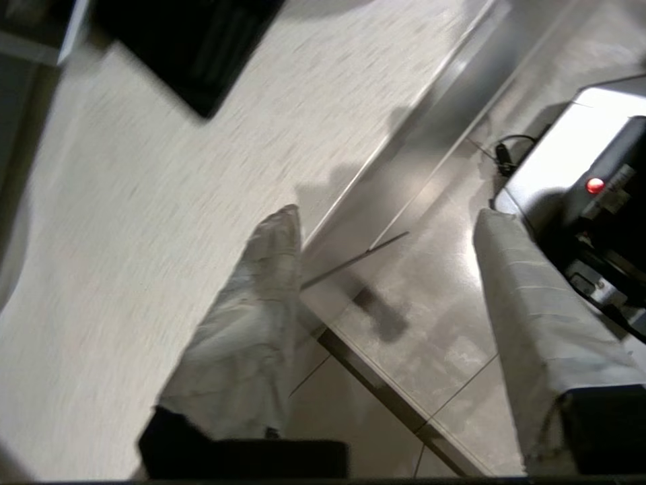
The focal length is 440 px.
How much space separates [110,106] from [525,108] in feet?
2.877

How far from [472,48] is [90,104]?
28.0cm

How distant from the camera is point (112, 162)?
34.2cm

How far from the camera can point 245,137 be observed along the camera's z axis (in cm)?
29.3

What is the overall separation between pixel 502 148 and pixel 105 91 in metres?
0.803

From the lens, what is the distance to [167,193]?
324 mm

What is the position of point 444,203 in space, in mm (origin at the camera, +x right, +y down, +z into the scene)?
(278, -90, 985)

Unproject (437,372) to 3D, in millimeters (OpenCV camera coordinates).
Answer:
(285, 322, 1063)

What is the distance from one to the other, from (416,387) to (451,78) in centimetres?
97.7

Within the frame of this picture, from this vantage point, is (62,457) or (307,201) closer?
(307,201)

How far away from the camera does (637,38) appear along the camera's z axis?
848mm

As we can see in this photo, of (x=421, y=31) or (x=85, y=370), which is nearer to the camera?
(x=421, y=31)

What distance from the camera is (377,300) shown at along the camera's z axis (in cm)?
108.7

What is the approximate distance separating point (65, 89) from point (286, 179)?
19.0cm

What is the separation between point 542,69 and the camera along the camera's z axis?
36.07 inches

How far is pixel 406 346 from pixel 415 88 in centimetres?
91.9

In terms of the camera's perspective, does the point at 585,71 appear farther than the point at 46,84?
Yes

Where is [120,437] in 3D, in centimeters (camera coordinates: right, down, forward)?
(-17.2, 16.6, 37.7)

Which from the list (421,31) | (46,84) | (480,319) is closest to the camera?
(421,31)

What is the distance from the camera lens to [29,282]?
0.394 metres

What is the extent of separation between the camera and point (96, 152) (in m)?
0.347

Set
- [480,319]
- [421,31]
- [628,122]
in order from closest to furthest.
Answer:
[421,31] → [628,122] → [480,319]

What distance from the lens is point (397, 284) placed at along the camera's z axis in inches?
41.83
